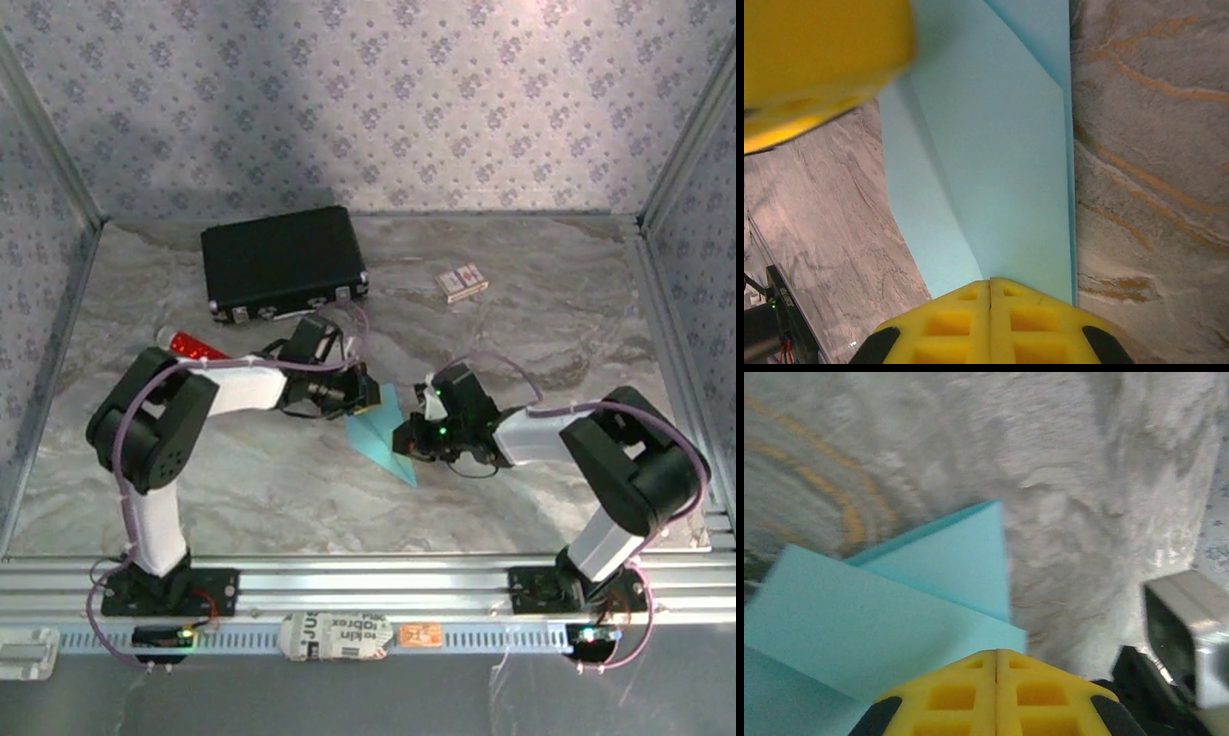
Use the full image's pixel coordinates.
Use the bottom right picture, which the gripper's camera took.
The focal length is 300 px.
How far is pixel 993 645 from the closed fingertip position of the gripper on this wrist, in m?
0.031

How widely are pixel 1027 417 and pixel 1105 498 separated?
9.1cm

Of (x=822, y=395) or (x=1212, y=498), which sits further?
(x=1212, y=498)

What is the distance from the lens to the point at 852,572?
0.072 metres

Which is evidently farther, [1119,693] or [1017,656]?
[1119,693]

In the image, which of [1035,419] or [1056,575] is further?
[1056,575]

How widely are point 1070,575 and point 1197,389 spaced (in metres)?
0.242

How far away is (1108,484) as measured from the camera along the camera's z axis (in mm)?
179

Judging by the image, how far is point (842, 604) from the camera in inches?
2.80

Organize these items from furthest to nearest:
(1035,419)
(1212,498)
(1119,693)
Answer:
(1212,498)
(1119,693)
(1035,419)

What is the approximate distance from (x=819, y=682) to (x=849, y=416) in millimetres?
66

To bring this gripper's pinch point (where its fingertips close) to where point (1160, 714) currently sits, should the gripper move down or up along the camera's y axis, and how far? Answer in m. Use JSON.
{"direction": "down", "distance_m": 0.040}

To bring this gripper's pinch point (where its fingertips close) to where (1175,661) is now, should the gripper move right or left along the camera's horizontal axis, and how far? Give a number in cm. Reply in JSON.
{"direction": "right", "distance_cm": 7.7}

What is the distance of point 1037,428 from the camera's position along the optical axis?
0.387ft

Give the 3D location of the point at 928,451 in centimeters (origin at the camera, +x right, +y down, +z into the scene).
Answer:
(-1.8, -2.9, 8.5)

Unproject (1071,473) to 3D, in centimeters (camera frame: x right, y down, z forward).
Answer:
(4.0, -3.9, 14.5)

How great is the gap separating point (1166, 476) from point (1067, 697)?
10.63 inches

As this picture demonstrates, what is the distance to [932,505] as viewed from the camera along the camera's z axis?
90 mm

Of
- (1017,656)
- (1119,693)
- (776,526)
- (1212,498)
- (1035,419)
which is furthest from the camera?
(1212,498)

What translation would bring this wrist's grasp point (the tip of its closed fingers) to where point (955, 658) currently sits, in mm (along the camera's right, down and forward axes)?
(-14, 2, 14)

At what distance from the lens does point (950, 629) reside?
0.102 metres

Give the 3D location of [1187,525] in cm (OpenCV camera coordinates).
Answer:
(26.5, -3.9, 39.4)

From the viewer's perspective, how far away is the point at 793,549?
6.2 cm

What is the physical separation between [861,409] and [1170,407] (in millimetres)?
249

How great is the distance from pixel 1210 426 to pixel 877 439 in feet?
1.397

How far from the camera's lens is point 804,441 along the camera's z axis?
6.2 cm

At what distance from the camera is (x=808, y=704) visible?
74 millimetres
